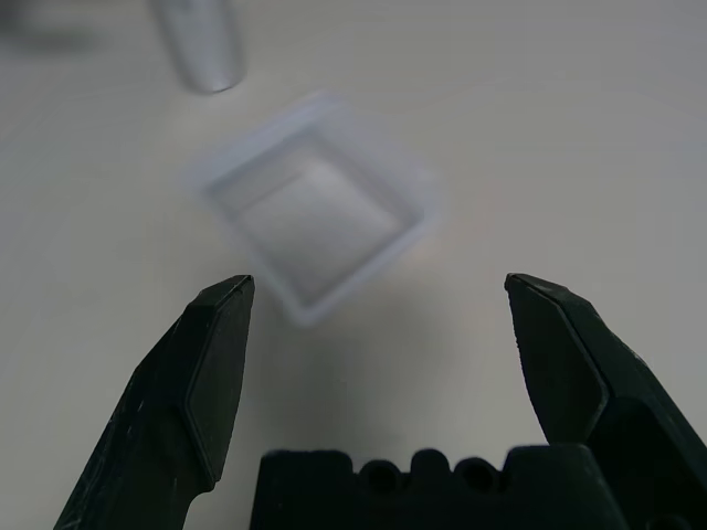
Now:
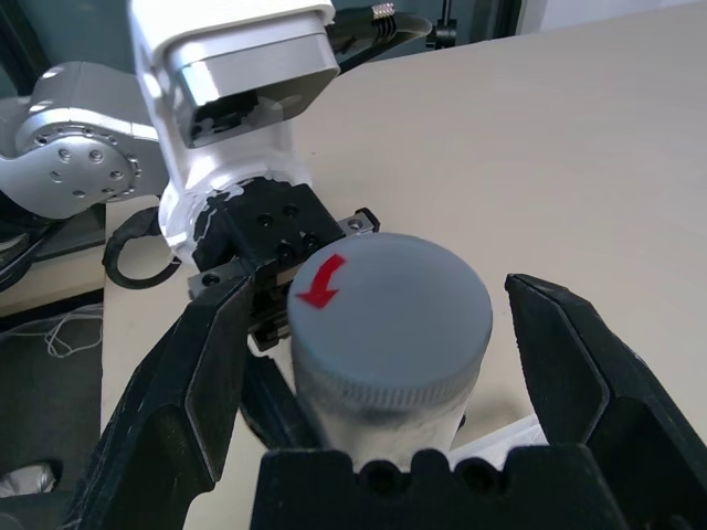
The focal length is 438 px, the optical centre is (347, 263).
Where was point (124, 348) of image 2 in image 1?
out of view
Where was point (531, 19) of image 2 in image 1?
out of view
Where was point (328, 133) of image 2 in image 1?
out of view
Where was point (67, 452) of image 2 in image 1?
out of view
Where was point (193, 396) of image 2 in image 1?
on the gripper
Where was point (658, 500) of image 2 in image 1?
on the gripper
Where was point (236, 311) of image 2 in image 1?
on the gripper
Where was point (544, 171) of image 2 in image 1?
out of view
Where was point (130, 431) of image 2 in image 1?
on the gripper
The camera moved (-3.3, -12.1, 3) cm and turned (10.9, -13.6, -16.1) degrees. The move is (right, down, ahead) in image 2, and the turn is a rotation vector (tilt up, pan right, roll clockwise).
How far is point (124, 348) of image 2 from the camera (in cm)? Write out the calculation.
Match in image 1: out of view, so can't triangulate
Depth by eye ~ 32.7 cm
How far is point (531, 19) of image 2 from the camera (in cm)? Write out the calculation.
Match in image 1: out of view, so can't triangulate
Depth by eye ~ 142.2 cm
